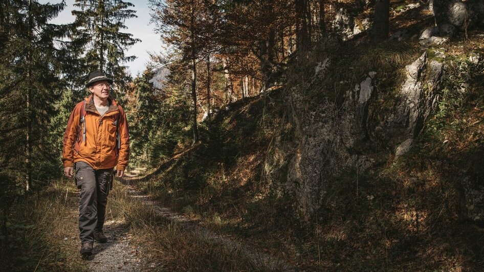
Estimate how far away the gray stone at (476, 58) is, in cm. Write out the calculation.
Edge pixels: (468, 58), (483, 58)
Real span ≈ 30.7 cm
Span in the image = 483 − 468 = 15 px
Focal length ≈ 280 px
Distance from the camera = focal length × real span ÷ span in the image = 280 × 30.7 ÷ 15 = 573.1 cm
